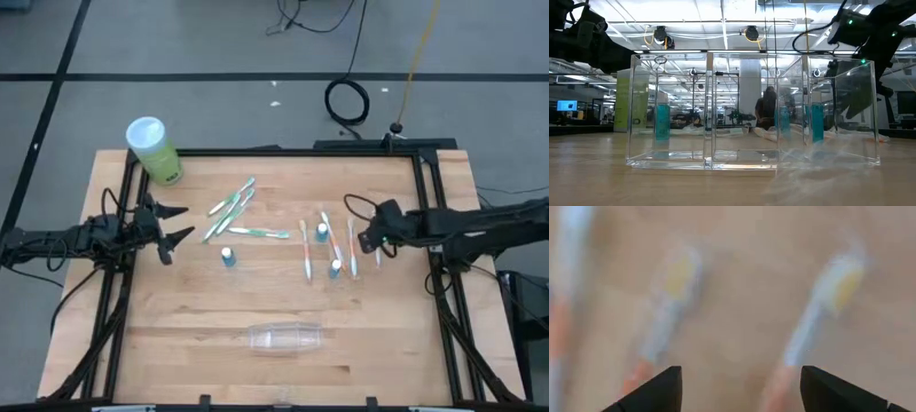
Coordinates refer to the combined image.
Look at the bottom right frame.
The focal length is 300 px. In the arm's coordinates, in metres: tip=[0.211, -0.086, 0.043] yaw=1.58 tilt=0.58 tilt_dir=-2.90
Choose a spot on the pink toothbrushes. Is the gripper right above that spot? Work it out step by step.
Pink toothbrushes: pixel (812, 325)
Spot straight below the gripper: (746, 380)
Gap right in the picture ≈ 0.037 m
Gap up in the picture ≈ 0.030 m
Picture right, in the arm's axes = (cos(yaw), sin(yaw)) = (cos(1.58), sin(1.58)) = (-0.009, 1.000)
Picture up, in the arm's axes = (-sin(yaw), cos(yaw)) = (-1.000, -0.009)
Move = gap right × picture right + gap up × picture up = 0.037 × (-0.009, 1.000) + 0.030 × (-1.000, -0.009) = (-0.030, 0.037) m
Goal = tip + move = (0.211, -0.086) + (-0.030, 0.037) = (0.181, -0.049) m
Length of the move = √((-0.030)² + 0.037²) = 0.048 m
Lined up (within 0.02 m)? 0.048 ≥ 0.02, so no
